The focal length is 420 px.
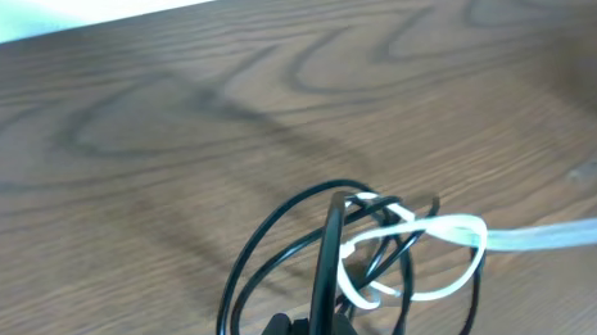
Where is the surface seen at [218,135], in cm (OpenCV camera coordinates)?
(-7.0, -2.8, 37.3)

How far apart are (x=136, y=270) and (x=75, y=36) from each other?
0.212 m

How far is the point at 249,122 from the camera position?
0.384 metres

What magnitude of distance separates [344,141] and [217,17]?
17.2 cm

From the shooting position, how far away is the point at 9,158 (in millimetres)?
327

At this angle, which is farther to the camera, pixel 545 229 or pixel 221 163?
pixel 545 229

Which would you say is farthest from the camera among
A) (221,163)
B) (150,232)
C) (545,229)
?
(545,229)

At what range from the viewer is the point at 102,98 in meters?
0.360

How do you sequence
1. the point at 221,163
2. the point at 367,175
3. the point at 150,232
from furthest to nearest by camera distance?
the point at 367,175 > the point at 221,163 > the point at 150,232

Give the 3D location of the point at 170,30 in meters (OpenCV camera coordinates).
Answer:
(-0.119, -0.127, 0.397)

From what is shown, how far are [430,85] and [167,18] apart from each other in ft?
0.896

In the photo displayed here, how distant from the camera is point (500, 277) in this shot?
391 mm

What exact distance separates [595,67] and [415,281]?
386 mm

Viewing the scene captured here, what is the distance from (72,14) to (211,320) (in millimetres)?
280

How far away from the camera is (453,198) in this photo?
408 millimetres

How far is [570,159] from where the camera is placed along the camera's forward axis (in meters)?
0.461

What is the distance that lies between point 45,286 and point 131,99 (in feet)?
0.537

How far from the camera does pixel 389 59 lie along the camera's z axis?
1.464ft

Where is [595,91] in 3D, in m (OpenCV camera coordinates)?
(0.366, -0.094, 0.506)

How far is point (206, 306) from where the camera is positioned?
12.73 inches

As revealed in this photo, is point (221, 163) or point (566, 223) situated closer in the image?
point (221, 163)

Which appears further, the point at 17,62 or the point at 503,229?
the point at 503,229

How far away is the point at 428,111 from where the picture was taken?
436mm
